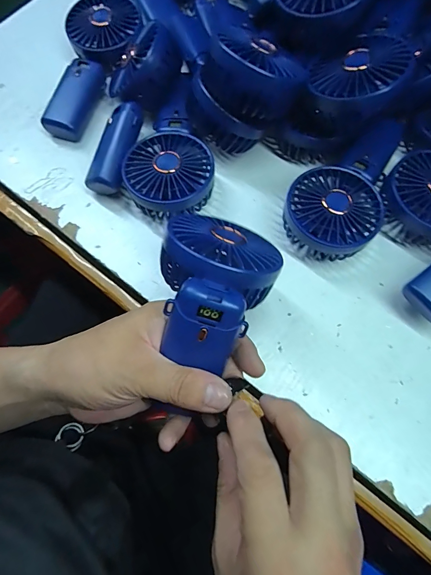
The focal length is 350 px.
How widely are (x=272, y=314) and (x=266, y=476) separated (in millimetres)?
178

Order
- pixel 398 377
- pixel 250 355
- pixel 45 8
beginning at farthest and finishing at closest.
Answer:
pixel 45 8 → pixel 398 377 → pixel 250 355

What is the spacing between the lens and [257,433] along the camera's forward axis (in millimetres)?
180

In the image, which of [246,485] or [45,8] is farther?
[45,8]

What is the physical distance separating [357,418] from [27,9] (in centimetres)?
63.1

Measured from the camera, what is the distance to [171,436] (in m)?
0.219

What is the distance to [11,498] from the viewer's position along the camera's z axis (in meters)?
0.308

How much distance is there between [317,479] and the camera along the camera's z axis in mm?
161

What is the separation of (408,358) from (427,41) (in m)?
0.296

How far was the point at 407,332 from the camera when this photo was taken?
0.321 metres

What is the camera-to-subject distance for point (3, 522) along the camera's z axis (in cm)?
28.9

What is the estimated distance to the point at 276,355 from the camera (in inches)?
12.36

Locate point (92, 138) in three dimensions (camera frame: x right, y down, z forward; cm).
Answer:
(-14.0, -17.0, 40.2)

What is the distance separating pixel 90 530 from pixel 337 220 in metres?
0.368

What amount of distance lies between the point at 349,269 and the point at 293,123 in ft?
0.500

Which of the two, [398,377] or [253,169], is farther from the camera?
[253,169]

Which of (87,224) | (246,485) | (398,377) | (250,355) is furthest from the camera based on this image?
(87,224)

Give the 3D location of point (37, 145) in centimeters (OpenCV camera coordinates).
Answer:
(-19.9, -15.8, 39.3)

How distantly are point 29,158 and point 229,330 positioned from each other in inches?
12.99

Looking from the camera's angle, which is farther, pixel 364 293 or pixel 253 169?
pixel 253 169

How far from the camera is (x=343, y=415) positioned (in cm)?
29.6

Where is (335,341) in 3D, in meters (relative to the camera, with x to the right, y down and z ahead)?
(0.109, 0.048, 0.318)

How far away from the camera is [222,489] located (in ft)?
0.643
